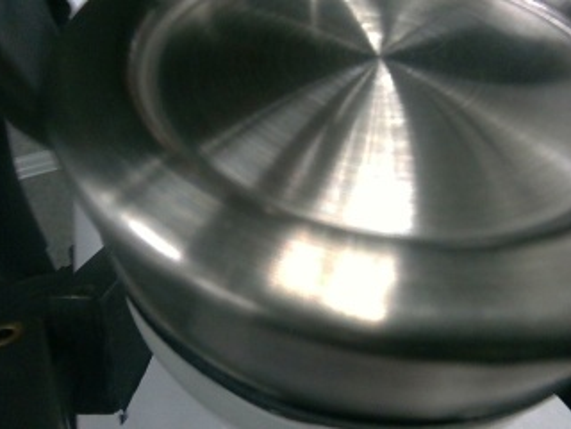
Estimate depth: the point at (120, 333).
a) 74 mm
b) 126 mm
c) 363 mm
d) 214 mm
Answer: a
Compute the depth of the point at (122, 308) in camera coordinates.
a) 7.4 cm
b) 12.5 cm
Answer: a
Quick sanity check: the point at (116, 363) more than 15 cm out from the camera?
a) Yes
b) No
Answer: b
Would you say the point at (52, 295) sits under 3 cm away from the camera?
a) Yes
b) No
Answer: b
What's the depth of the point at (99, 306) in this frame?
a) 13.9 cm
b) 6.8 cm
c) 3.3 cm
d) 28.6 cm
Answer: b
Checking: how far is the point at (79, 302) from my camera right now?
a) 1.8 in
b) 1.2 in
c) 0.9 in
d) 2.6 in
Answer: d
